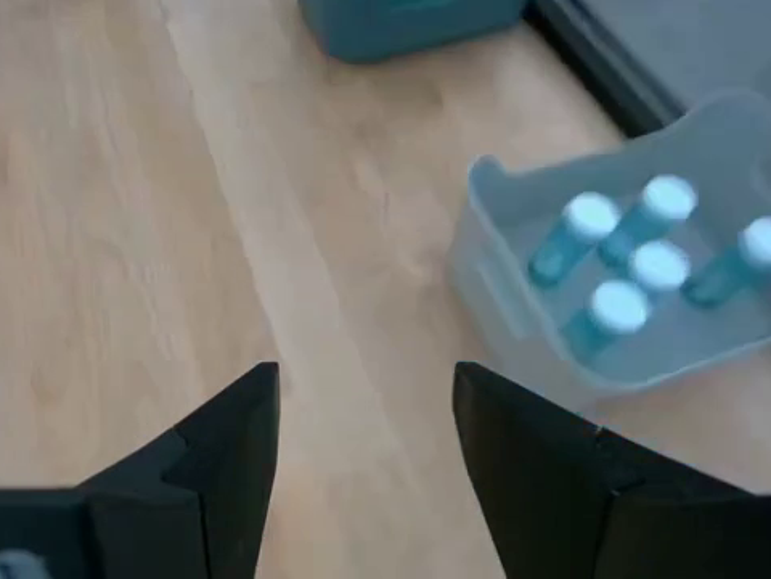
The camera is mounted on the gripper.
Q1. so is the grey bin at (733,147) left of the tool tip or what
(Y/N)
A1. N

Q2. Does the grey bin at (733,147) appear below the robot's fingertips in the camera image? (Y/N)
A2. N

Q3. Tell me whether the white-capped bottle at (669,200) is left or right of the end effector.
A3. Right

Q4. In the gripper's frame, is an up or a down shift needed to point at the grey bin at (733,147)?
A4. Up

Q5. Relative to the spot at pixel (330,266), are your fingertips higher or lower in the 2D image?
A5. Lower

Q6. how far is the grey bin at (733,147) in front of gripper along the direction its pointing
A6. 22.9 centimeters

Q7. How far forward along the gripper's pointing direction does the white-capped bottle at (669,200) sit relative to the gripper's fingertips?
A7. 18.9 centimeters

